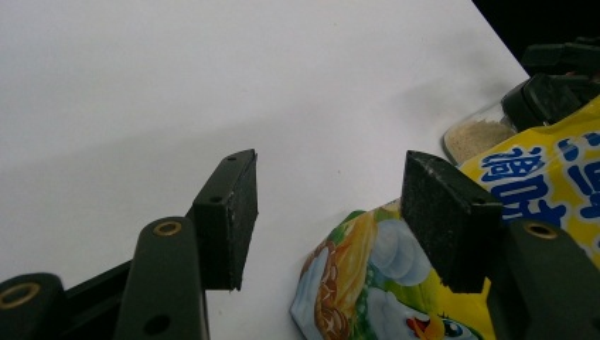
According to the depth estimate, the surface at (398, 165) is 10.5 in from the camera.
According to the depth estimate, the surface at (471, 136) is 11.2 in from the camera.
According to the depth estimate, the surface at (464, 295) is 4.3 in from the camera.
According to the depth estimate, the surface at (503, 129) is 10.3 in from the camera.
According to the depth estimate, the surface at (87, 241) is 5.5 in from the camera.
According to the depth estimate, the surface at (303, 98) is 9.6 in from the camera.
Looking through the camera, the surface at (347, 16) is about 12.7 in away.
